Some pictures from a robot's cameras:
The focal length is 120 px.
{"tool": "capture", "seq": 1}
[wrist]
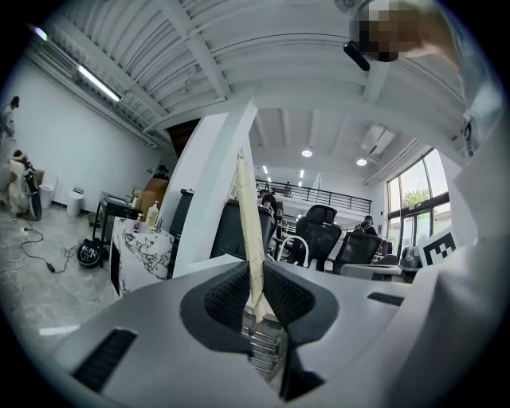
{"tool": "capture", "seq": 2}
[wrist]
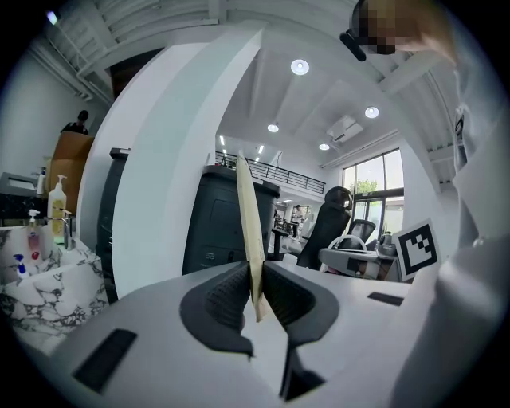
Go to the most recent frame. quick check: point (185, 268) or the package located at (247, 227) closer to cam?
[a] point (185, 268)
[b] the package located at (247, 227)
[b]
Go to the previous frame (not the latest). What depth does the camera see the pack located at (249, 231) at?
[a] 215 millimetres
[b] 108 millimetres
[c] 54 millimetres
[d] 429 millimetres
[b]
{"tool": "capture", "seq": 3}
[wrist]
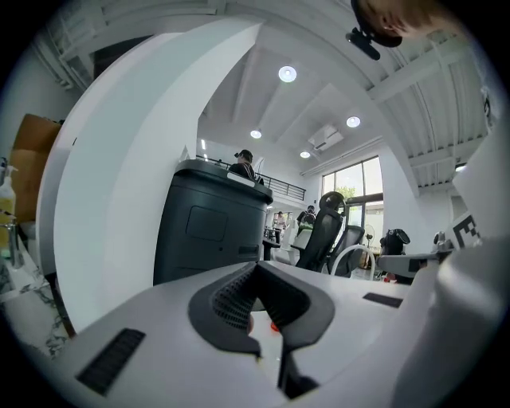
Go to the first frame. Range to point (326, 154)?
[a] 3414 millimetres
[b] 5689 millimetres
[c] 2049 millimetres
[b]
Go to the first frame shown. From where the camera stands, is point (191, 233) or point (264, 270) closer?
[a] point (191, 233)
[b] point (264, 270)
[b]
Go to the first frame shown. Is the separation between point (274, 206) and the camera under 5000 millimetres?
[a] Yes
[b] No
[a]
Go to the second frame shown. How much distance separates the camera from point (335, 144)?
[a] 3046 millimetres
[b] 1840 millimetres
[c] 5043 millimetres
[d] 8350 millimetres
[c]
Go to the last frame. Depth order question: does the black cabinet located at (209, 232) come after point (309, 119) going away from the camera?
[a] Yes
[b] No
[b]
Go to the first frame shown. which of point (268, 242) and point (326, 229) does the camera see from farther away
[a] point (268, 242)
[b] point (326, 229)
[a]
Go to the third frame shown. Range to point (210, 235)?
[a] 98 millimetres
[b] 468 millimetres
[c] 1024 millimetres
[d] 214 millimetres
[b]
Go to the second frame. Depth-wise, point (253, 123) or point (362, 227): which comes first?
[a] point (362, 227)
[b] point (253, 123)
[a]
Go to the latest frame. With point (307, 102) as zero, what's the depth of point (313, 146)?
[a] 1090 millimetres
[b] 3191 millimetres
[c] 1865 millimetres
[c]
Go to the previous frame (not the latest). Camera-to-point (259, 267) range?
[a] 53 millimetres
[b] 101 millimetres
[b]
